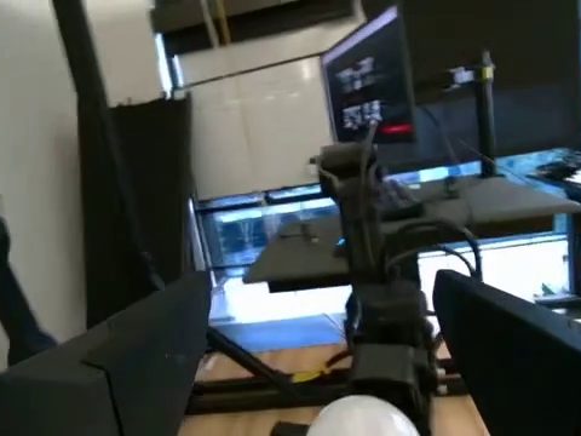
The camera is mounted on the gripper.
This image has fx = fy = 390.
> How much farther forward along the gripper's axis is the bulb at 360,416 than the fingertips? (in centimetres) Number only.
4.8
> Which horizontal and vertical shift centers the end effector on the bulb at 360,416? (in centimetres)
2.4 right, then 10.0 down
